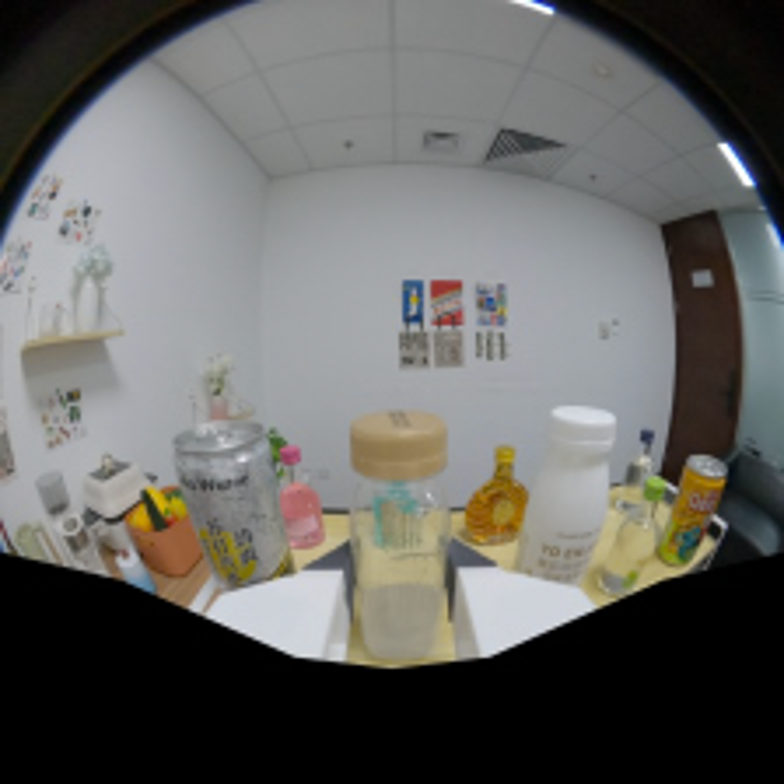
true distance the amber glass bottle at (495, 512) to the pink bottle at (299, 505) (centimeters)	17.4
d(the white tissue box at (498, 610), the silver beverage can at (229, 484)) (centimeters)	11.9
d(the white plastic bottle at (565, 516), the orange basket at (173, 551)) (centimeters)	74.6
